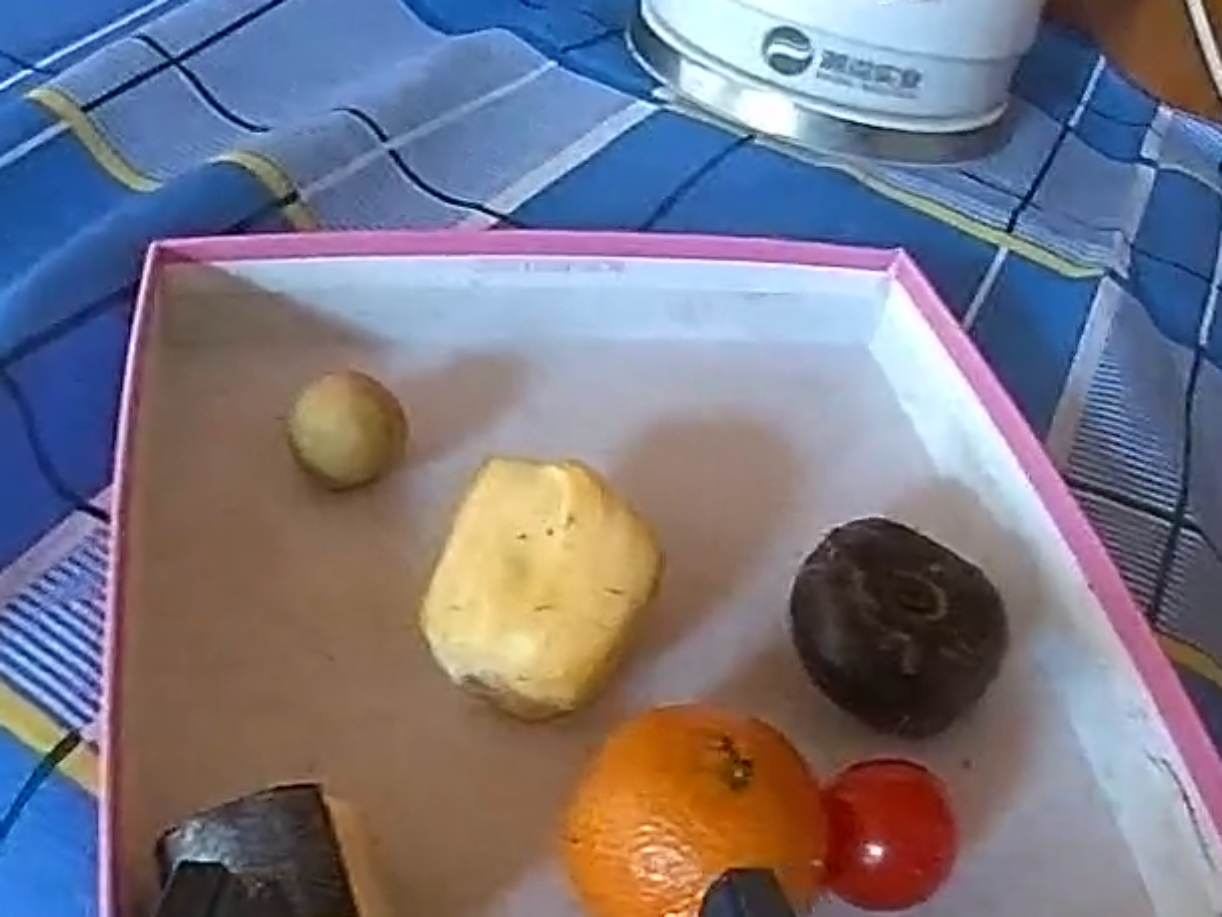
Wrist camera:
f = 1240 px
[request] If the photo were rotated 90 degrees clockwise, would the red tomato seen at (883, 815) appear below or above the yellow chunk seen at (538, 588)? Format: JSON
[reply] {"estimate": "below"}
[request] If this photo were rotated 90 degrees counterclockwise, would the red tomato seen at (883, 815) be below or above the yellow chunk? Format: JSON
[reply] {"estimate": "above"}
